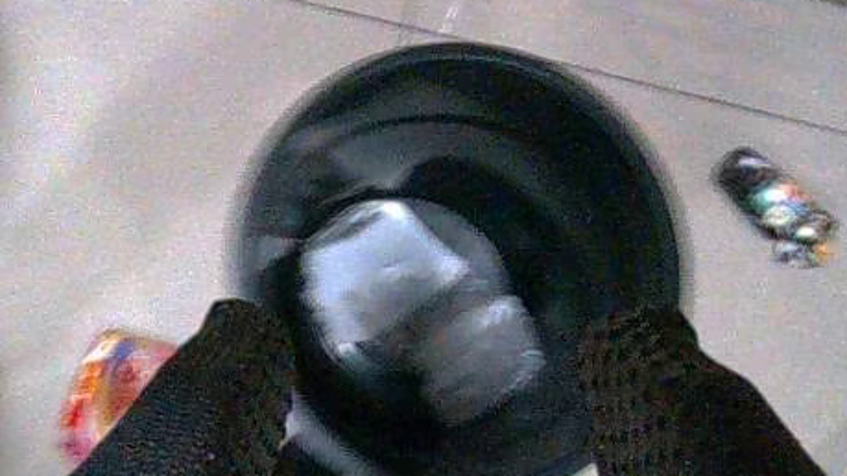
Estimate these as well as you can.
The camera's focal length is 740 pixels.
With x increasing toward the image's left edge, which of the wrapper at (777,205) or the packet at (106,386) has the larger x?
the packet

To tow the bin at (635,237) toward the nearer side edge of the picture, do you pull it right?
yes

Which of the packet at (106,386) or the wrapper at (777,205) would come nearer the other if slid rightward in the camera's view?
the packet

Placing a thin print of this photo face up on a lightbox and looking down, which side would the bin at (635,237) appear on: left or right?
right

